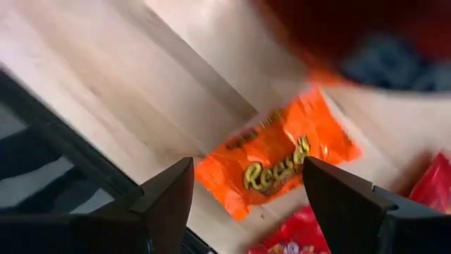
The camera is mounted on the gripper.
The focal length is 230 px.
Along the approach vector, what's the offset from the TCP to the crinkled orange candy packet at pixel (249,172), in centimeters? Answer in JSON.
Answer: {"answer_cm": 1.7}
